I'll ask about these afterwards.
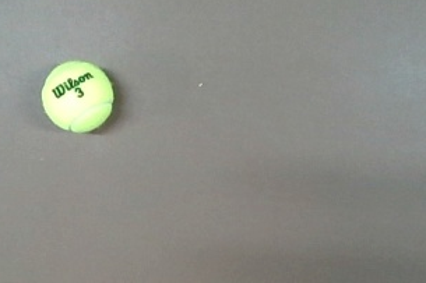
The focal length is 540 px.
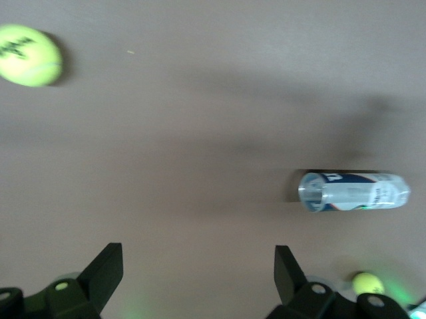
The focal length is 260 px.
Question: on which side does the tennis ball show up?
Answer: left

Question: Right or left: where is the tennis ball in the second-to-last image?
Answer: left

